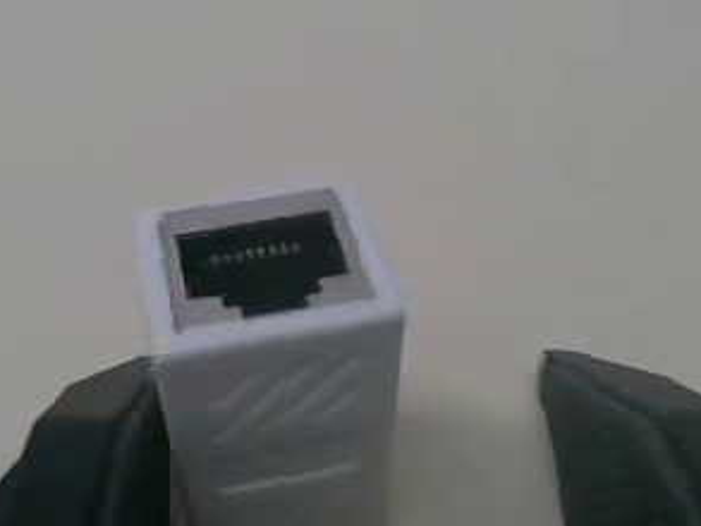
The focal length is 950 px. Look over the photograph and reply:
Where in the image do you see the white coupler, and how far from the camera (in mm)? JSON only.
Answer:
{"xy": [273, 355], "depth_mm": 78}

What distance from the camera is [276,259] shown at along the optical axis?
8.3 centimetres

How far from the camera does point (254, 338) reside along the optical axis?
76 mm

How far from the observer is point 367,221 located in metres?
0.085

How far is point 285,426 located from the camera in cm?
8.4

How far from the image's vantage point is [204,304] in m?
0.079

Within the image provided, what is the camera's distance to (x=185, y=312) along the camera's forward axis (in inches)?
3.08

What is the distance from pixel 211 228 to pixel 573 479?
44 millimetres

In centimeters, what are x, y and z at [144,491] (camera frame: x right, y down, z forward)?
(-1.8, 2.0, 8.0)

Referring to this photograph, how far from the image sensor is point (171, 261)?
81mm

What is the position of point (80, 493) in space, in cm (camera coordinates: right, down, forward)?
(-2.0, 1.7, 6.8)

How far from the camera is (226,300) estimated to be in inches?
3.20
